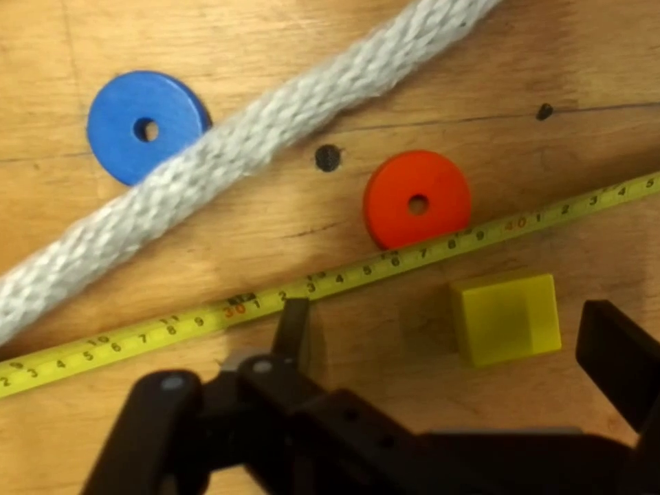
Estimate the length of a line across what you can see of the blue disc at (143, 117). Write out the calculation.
Actual span ~ 3.7 cm
Opposite edges: (93, 154), (186, 86)
Span in the image = sqrt((186 - 93)**2 + (154 - 86)**2) = 115 px
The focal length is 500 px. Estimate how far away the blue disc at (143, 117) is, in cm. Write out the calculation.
Distance from the camera = focal length * actual span / span in the image = 500 * 3.7 / 115 = 16.1 cm
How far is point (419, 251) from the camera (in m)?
0.170
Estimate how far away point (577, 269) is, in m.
0.186
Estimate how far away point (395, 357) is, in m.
0.188
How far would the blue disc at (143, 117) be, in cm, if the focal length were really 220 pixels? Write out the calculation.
Distance from the camera = focal length * actual span / span in the image = 220 * 3.7 / 115 = 7.1 cm
